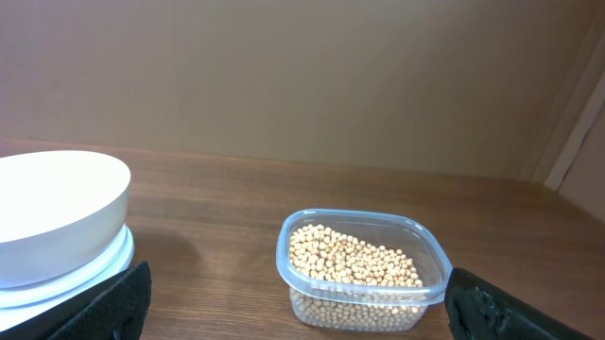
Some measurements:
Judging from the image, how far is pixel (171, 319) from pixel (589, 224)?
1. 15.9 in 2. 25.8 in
2

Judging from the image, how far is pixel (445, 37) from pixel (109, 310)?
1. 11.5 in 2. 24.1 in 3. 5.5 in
2

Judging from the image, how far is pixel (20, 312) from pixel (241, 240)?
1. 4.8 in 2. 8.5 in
2

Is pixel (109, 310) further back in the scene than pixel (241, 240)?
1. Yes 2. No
2

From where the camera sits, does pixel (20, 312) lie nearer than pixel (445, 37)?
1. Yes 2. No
1

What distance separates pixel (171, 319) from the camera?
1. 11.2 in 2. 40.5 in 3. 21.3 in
1

